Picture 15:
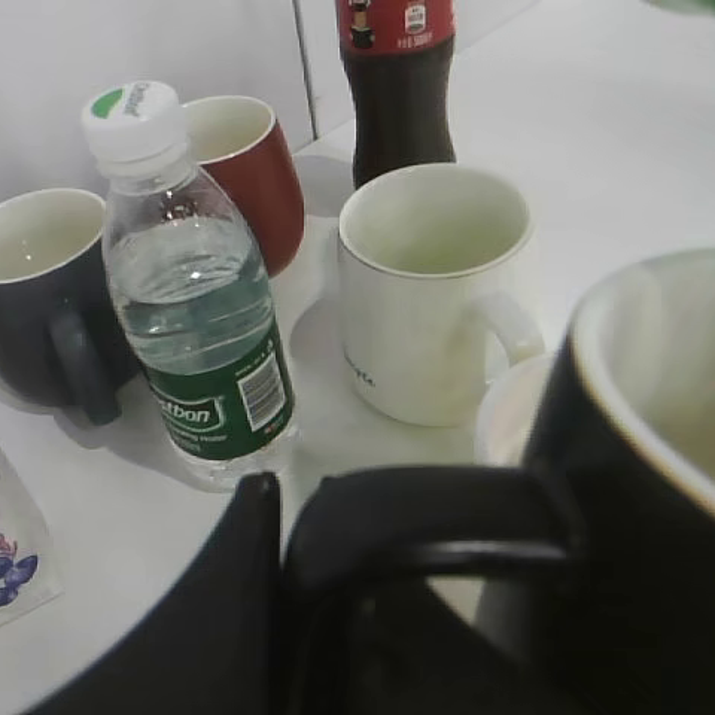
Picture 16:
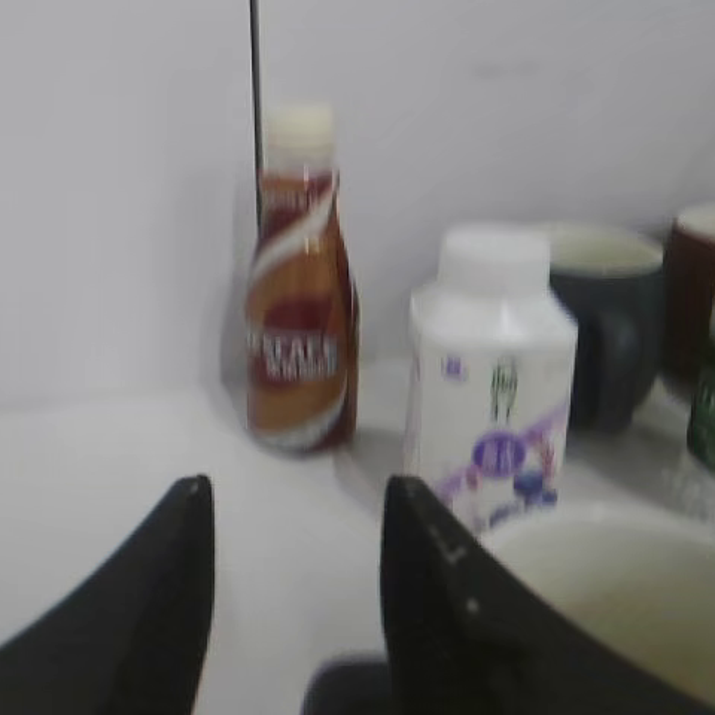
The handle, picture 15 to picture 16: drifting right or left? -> right
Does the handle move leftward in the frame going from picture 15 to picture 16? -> no
